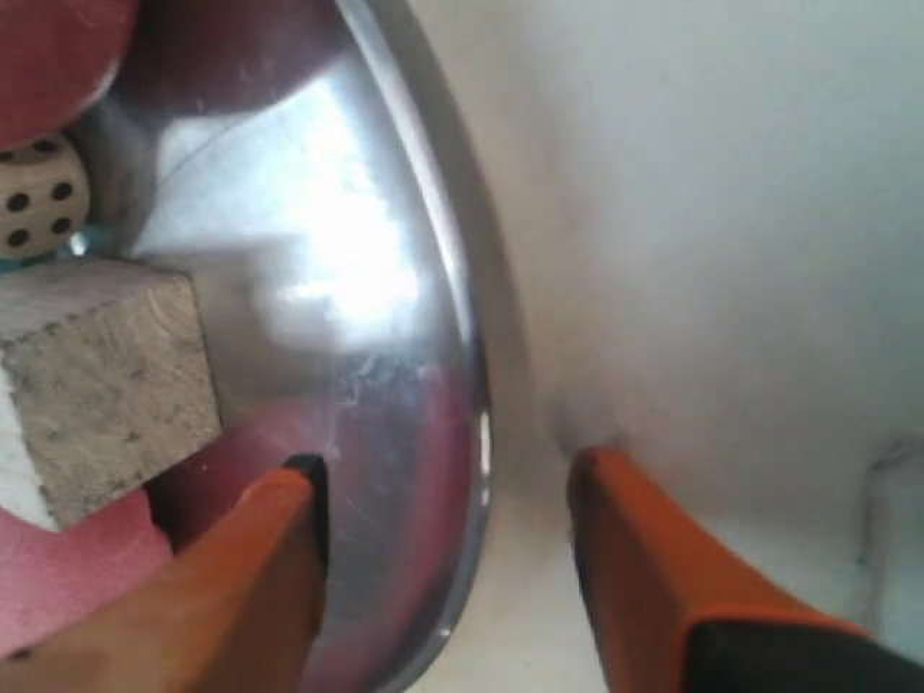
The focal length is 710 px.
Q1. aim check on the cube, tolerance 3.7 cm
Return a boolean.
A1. false

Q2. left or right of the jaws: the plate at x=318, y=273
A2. left

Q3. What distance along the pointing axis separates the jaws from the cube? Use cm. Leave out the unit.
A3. 4.4

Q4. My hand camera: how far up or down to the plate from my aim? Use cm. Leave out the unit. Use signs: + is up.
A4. 2.8

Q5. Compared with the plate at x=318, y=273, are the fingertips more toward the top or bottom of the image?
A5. bottom

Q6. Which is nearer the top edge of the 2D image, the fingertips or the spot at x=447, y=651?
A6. the fingertips

